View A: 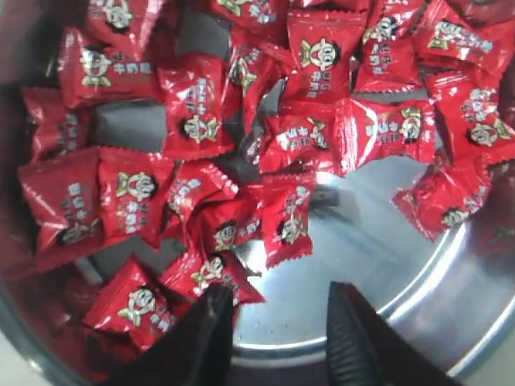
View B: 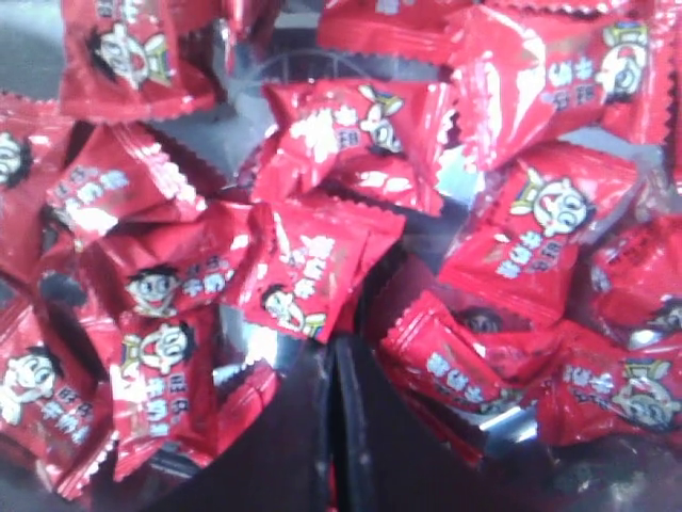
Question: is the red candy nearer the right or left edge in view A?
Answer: left

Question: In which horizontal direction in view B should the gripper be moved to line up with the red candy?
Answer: right

